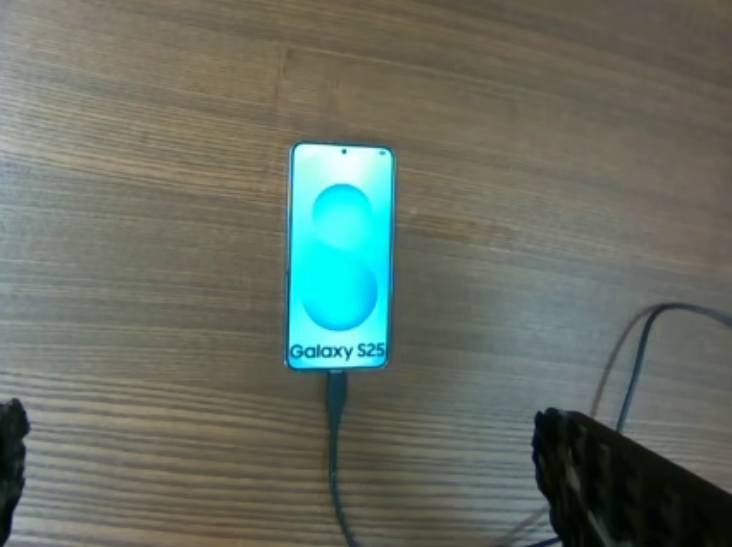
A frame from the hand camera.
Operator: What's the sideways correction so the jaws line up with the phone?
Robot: Right: 1.3 inches.
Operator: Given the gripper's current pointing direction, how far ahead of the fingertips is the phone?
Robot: Approx. 10.2 inches.
